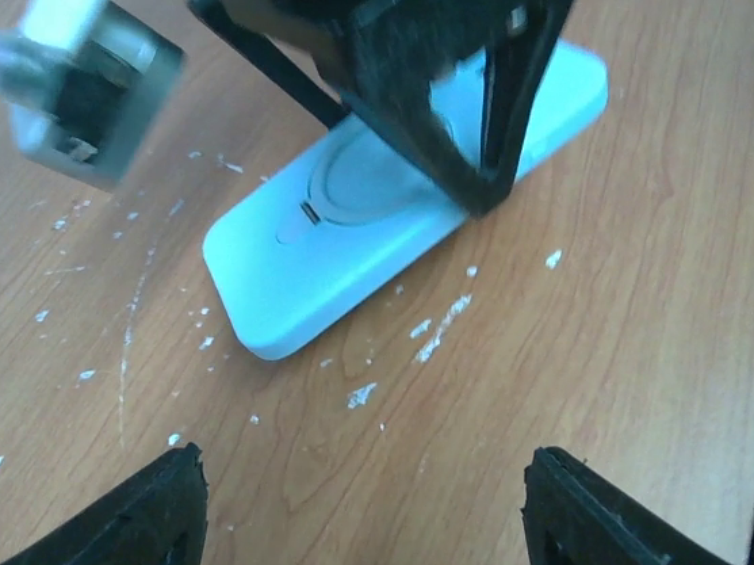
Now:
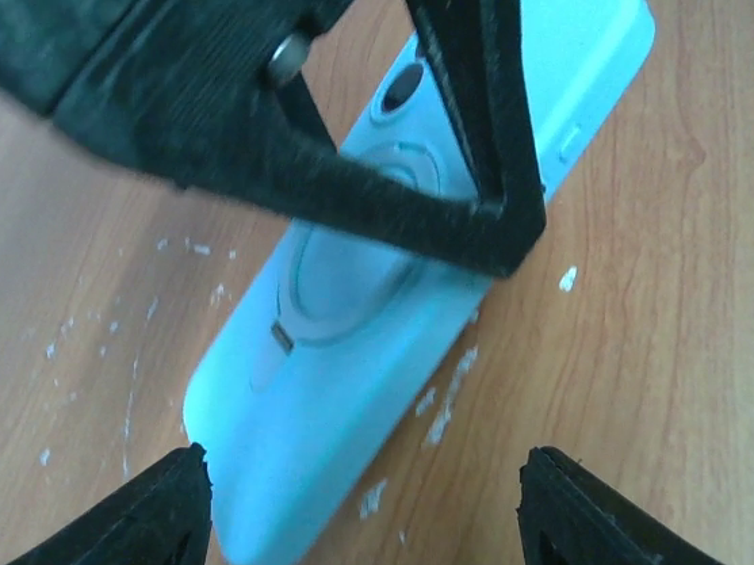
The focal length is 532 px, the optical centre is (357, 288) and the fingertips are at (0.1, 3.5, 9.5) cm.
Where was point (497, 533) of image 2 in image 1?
[461, 432]
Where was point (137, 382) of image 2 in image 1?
[150, 268]
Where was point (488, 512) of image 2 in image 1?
[458, 416]
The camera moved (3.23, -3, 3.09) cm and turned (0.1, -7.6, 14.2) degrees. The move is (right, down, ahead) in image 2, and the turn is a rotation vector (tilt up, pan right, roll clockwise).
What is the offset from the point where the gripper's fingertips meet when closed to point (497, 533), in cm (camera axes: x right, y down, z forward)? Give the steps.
In image 1: (461, 432)
Lens distortion: small
With the camera's turn undone = (461, 432) rotated by (-0.1, 7.6, -14.2) degrees = (570, 399)
Disparity in y = 399 - 533 = -134 px
Pixels from centre = 399 - 288 = 111 px
Depth = (focal length * move down - pixels from centre * move ahead) / disparity = (532 * (-3) - 111 * 3.09) / (-134) = (-1596 - 342.99) / (-134) = -1938.99 / (-134) = 14.5 cm
Right of the camera = (x - centre x) * depth / focal length = (497 - 357) * 14.5 / 532 = 3.8 cm
Down from the camera = (y - centre y) * depth / focal length = (533 - 288) * 14.5 / 532 = 6.7 cm
Offset = (right, down, depth) - fingertips = (3.8, 6.7, 14.5) - (0.1, 3.5, 9.5) = (3.7, 3.2, 5.0) cm
Between the fingers? no
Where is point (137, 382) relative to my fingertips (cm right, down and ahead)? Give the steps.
In image 1: (150, 268)
Lens distortion: small
With the camera's turn undone = (150, 268) rotated by (-0.1, 7.6, -14.2) degrees = (228, 311)
Disparity in x = 228 - 137 = 91 px
Pixels from centre = 228 - 357 = -129 px
Depth = (focal length * move right - pixels from centre * move ahead) / disparity = (532 * 3.23 - (-129) * 3.09) / 91 = (1718.36 - (-398.61)) / 91 = 2116.97 / 91 = 23.3 cm
Right of the camera = (x - centre x) * depth / focal length = (137 - 357) * 23.3 / 532 = -9.6 cm
Down from the camera = (y - centre y) * depth / focal length = (382 - 288) * 23.3 / 532 = 4.1 cm
Offset = (right, down, depth) - fingertips = (-9.6, 4.1, 23.3) - (0.1, 3.5, 9.5) = (-9.7, 0.6, 13.8) cm
Between the fingers? no
